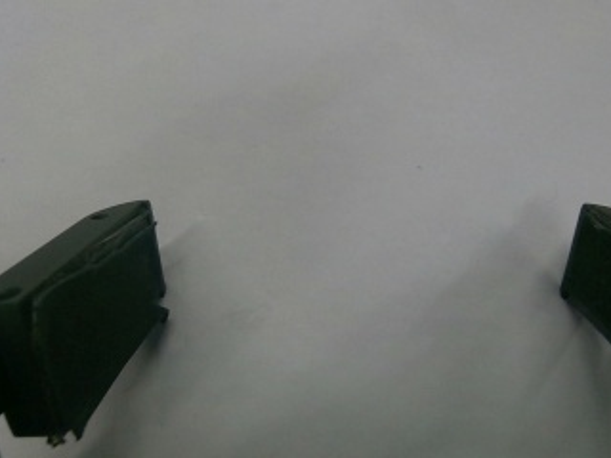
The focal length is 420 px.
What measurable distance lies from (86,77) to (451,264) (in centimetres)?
11.4

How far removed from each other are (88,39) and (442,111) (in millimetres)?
108

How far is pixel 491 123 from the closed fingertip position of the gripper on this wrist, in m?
0.05

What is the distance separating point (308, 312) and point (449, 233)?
0.131ft

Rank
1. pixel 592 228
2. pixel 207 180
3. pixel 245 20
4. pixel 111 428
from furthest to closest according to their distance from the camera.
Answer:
pixel 245 20 → pixel 207 180 → pixel 111 428 → pixel 592 228

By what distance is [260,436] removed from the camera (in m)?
0.09

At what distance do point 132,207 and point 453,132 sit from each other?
3.27 inches

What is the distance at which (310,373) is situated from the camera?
9.0cm

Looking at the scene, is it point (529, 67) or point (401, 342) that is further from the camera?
point (529, 67)

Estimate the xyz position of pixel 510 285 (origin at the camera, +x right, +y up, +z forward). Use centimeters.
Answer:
(4.9, -1.3, 9.6)

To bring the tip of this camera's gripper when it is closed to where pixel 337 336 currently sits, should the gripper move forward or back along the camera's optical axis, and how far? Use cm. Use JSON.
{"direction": "back", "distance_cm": 2.0}

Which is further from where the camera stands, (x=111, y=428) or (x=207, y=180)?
(x=207, y=180)

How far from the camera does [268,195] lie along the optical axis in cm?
10.7

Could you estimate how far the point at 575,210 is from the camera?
0.10 m

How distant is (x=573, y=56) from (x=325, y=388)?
12.3cm

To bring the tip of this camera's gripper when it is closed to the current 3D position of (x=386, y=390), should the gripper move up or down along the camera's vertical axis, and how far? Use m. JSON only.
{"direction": "down", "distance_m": 0.027}

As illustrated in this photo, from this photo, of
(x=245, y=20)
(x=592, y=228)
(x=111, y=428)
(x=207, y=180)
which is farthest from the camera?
(x=245, y=20)

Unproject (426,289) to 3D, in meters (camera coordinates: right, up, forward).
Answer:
(0.029, -0.014, 0.096)

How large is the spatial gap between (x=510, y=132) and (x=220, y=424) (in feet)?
0.34

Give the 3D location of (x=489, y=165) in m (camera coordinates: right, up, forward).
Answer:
(0.050, 0.017, 0.108)

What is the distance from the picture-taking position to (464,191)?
4.13 inches

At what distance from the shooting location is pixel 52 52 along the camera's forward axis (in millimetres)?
128

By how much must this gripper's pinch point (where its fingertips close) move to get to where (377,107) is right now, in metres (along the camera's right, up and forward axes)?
(0.002, 0.042, 0.004)

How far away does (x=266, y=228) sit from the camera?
0.339 ft

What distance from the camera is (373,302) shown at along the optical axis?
0.10m

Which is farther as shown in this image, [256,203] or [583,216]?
[256,203]

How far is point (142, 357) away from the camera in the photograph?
0.307 ft
